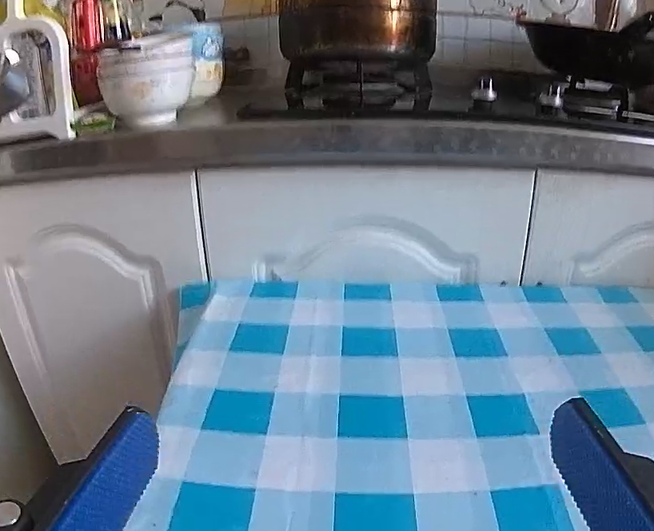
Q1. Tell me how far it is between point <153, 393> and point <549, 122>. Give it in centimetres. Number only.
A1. 67.5

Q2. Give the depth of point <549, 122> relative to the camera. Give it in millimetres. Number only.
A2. 511

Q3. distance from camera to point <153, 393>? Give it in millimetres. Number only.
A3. 712

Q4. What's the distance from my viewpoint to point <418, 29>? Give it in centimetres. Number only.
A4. 65.3

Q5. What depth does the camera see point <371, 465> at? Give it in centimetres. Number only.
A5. 34.4

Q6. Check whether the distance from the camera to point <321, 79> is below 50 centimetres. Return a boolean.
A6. False

